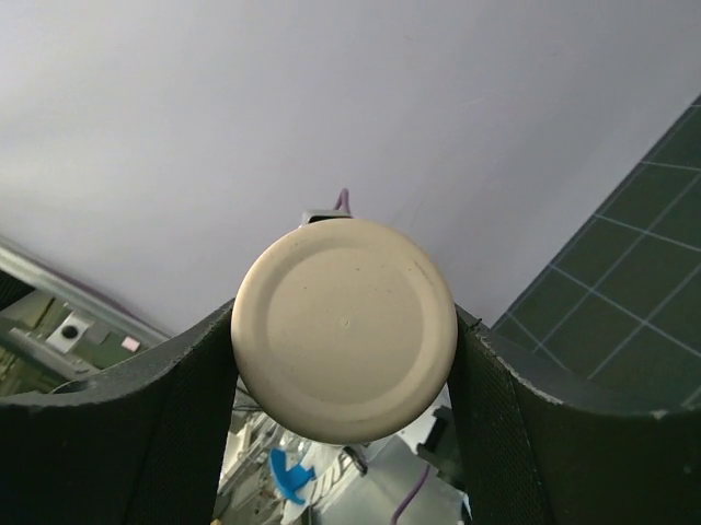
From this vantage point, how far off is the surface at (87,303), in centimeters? 68.9 cm
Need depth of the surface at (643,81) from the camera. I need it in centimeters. 70.2 cm
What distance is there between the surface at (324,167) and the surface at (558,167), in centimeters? 39.9 cm
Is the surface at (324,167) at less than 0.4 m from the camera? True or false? False
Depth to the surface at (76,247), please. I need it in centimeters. 68.6 cm
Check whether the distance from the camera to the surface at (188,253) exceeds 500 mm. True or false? True
